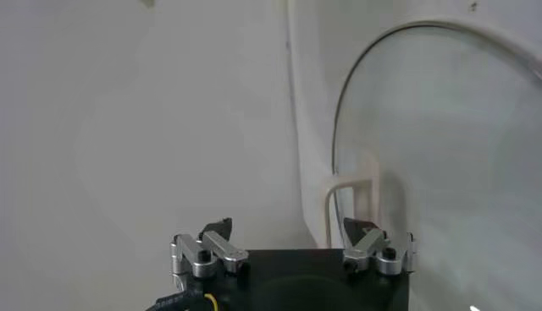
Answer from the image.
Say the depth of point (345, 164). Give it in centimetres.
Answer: 33.1 cm
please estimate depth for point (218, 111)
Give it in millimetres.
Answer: 538 mm
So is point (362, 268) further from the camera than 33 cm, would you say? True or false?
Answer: false
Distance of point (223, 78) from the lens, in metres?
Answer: 0.524 m
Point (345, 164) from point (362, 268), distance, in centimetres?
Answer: 18.8 cm
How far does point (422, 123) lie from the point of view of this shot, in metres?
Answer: 0.190 m
